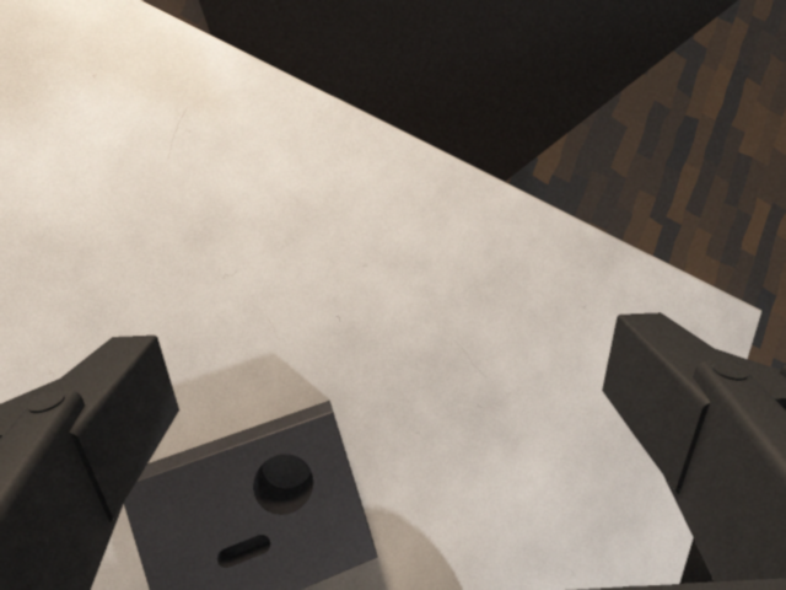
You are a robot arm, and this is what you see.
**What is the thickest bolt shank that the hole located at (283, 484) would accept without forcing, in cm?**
2.3

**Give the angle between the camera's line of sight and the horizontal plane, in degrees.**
79

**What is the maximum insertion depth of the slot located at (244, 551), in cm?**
1.0

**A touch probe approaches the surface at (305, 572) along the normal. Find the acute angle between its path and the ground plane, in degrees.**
90

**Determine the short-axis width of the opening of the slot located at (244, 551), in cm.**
0.7

